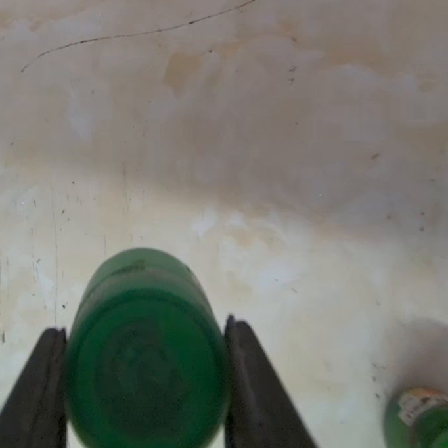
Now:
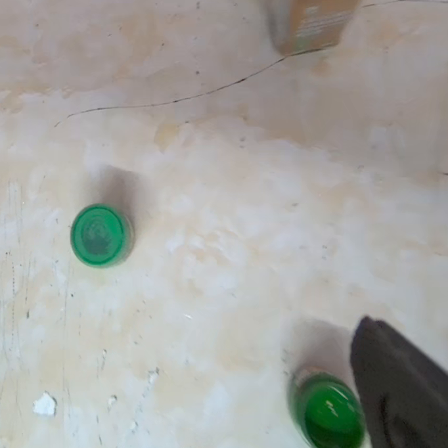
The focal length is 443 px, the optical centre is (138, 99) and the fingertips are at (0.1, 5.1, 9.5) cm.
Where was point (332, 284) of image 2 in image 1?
[436, 265]
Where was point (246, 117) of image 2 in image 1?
[295, 37]
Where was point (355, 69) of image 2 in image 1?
out of view
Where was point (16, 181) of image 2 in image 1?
out of view
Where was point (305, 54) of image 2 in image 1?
out of view
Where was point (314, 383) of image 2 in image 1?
[438, 424]
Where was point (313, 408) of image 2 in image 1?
out of view
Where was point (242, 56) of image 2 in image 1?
out of view
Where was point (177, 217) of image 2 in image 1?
[206, 187]
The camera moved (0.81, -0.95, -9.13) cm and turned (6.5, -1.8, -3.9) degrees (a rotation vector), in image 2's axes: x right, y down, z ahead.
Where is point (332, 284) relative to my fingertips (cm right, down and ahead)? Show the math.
In image 1: (436, 265)
Lens distortion: small
Corrected for the turn = (436, 265) rotated by (-6.5, 1.8, 3.9) degrees = (459, 352)
Shift in x = 459 − 332 = 127 px
Pixels from centre = 459 − 138 = 321 px
Depth = (focal length × move right − pixels from centre × move ahead) ÷ shift = (443 × 0.81 − 321 × (-9.13)) ÷ 127 = (358.83 − (-2930.73)) ÷ 127 = 3289.56 ÷ 127 = 25.9 cm
Right of the camera ≈ 11.4 cm
Down from the camera ≈ 10.1 cm
From the fingertips = (right, down, depth) − fingertips = (11.4, 10.1, 25.9) − (0.1, 5.1, 9.5) = (11.3, 5.0, 16.4) cm
Between the fingers? no
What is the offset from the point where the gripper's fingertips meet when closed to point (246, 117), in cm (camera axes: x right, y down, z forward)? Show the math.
In image 1: (295, 37)
Lens distortion: small
Corrected for the turn = (295, 37) rotated by (-6.5, 1.8, 3.9) degrees = (312, 98)
Shift in x = 312 − 246 = 66 px
Pixels from centre = 312 − 138 = 174 px
Depth = (focal length × move right − pixels from centre × move ahead) ÷ shift = (443 × 0.81 − 174 × (-9.13)) ÷ 66 = (358.83 − (-1588.62)) ÷ 66 = 1947.45 ÷ 66 = 29.5 cm
Right of the camera = (x − centre x) × depth ÷ focal length = (246 − 138) × 29.5 ÷ 443 = 7.2 cm
Down from the camera = (y − centre y) × depth ÷ focal length = (117 − 99) × 29.5 ÷ 443 = 1.2 cm
From the fingertips = (right, down, depth) − fingertips = (7.2, 1.2, 29.5) − (0.1, 5.1, 9.5) = (7.1, -3.9, 20.0) cm
Between the fingers? no
